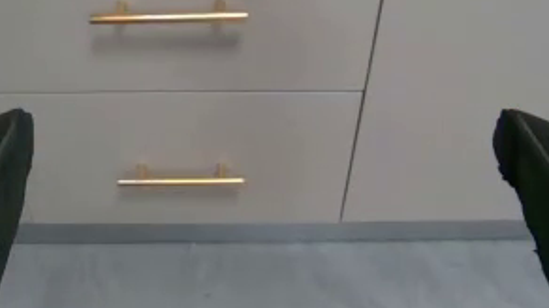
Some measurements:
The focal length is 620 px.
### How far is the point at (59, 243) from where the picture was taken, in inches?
36.0 in

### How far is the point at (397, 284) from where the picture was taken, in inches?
34.7 in

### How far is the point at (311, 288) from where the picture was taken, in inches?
34.3 in

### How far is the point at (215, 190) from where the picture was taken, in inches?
31.5 in

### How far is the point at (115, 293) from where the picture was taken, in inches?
33.7 in

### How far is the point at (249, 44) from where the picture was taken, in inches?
25.1 in

